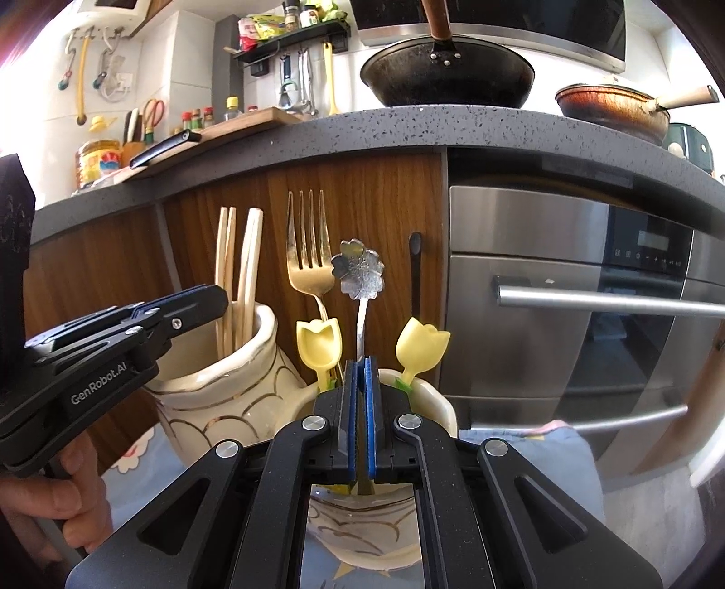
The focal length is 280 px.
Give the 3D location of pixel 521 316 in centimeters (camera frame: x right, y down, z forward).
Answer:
(19.4, 2.1, 30.2)

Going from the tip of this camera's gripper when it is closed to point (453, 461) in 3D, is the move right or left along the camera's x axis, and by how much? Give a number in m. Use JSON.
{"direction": "right", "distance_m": 0.022}

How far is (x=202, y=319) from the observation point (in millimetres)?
127

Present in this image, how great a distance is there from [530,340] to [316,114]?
2.761 feet

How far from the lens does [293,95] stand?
706mm

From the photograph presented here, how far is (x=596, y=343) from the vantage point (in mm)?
282

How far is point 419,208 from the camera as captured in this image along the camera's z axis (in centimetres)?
28.7

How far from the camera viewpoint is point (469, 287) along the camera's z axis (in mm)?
307

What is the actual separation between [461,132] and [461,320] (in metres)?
0.21

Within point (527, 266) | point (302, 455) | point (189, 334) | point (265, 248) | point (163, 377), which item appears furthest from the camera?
point (265, 248)

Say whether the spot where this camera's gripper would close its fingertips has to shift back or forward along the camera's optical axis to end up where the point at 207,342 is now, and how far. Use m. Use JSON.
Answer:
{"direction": "forward", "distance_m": 0.023}

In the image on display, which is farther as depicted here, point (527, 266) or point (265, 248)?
point (265, 248)

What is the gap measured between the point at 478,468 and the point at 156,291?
53.8 cm

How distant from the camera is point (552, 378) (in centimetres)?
32.2

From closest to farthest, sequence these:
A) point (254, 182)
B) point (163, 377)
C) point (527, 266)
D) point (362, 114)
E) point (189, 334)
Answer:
point (163, 377), point (189, 334), point (362, 114), point (527, 266), point (254, 182)

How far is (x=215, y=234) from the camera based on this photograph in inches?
14.88

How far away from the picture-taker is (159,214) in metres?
0.39

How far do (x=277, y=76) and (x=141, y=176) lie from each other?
0.73 metres

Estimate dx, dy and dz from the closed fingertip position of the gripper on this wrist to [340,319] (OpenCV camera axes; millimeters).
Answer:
(-31, -10, 247)

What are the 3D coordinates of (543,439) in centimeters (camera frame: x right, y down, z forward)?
(16.9, 13.1, 19.8)

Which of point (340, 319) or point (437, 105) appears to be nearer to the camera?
point (437, 105)

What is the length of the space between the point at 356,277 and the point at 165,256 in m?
0.47

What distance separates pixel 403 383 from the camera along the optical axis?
132 millimetres

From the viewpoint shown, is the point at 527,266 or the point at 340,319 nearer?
the point at 527,266

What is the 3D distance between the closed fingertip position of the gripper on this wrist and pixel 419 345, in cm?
2.9

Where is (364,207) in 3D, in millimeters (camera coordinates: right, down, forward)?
(1, -104, 304)

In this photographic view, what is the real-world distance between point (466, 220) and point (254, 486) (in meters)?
0.29
